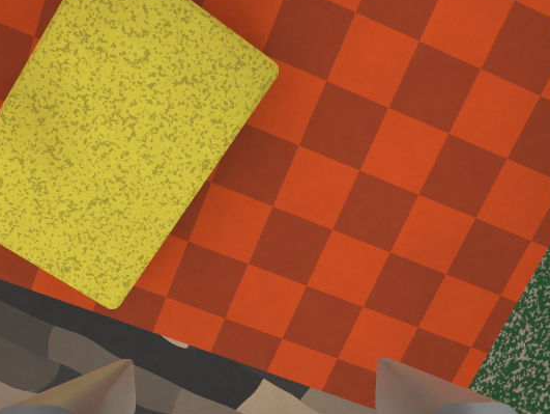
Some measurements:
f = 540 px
distance between the sponge near (x=111, y=130) and the spot at (x=218, y=331): 10.2 cm
the sponge near (x=111, y=130) depth (from camera): 18.4 cm
nearer to lens (the spot at (x=447, y=159) / the spot at (x=24, y=139)): the spot at (x=24, y=139)
the spot at (x=290, y=139)/the spot at (x=95, y=113) farther from lens: the spot at (x=290, y=139)
range the spot at (x=250, y=276) to the spot at (x=290, y=139): 6.1 cm
